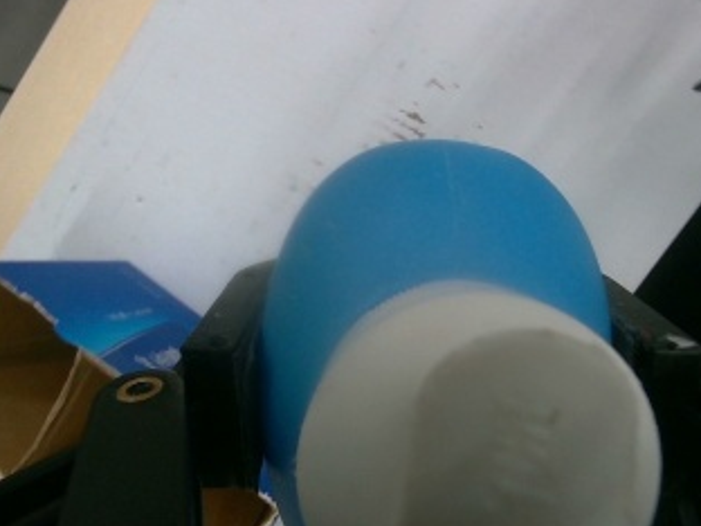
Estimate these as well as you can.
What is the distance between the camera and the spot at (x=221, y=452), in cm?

It's 7.5 centimeters away.

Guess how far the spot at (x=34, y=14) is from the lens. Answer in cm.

Maybe 120.6 centimeters.

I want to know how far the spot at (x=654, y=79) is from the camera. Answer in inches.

Its depth is about 16.0 inches.

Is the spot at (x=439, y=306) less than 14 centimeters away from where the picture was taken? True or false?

True

